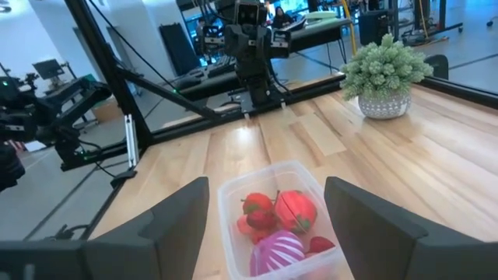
The forward distance from the fingertips along the gripper's axis to the red produce seen at (282,210) is 149 millimetres.
To reach the red produce seen at (282,210), the hand has to go right.
